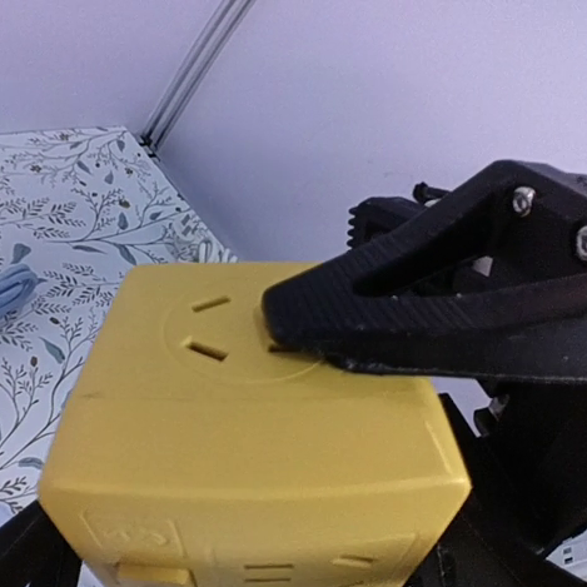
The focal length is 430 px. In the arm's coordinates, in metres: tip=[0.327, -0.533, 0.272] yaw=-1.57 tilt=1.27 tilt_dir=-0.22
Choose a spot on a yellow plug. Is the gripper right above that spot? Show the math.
Yellow plug: pixel (223, 466)
Spot straight below the gripper: (250, 514)
Offset right in the image ≈ -0.032 m
Offset up in the image ≈ -0.007 m (as if seen from straight overhead; perspective puts the point's pixel above the landing spot)
Image right, in the arm's axes = (cos(yaw), sin(yaw)) = (cos(-1.57), sin(-1.57)) = (0.001, -1.000)
Image up, in the arm's axes = (-sin(yaw), cos(yaw)) = (1.000, 0.001)
Move = offset right × image right + offset up × image up = -0.032 × (0.001, -1.000) + (-0.007) × (1.000, 0.001) = (-0.007, 0.032) m
Target = tip + move = (0.327, -0.533) + (-0.007, 0.032) = (0.320, -0.501) m
Distance to move = √((-0.007)² + 0.032²) = 0.033 m
Lined up (within 0.02 m)? 0.033 ≥ 0.02, so no
